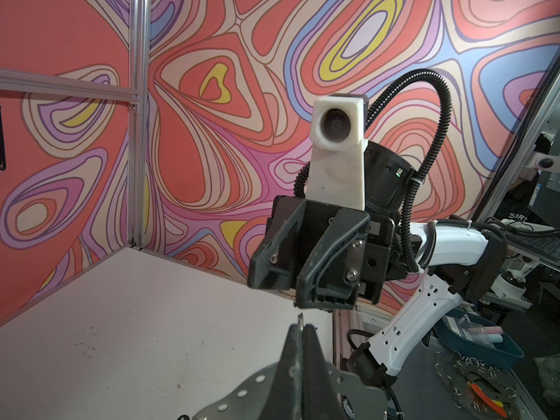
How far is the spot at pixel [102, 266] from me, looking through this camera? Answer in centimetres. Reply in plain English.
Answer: The distance from the camera to the spot at pixel [102, 266] is 72.8 cm.
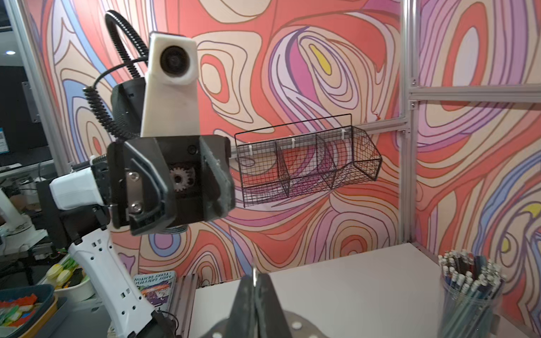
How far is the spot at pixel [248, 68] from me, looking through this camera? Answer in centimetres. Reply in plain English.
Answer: The distance from the camera to the spot at pixel [248, 68] is 65.9 cm.
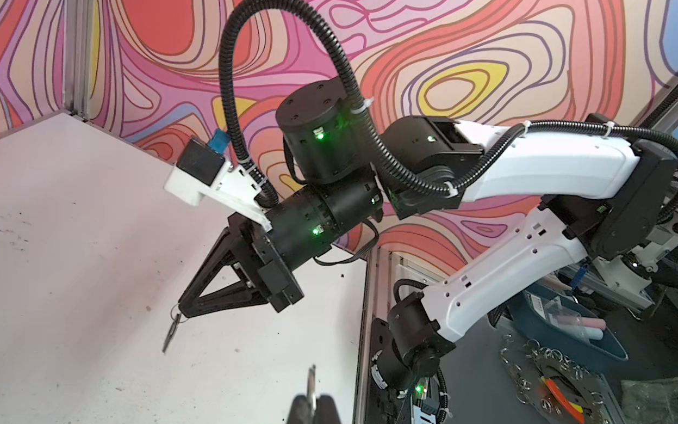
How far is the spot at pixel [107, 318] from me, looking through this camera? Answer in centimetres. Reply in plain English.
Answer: The distance from the camera to the spot at pixel [107, 318] is 46.0 cm.
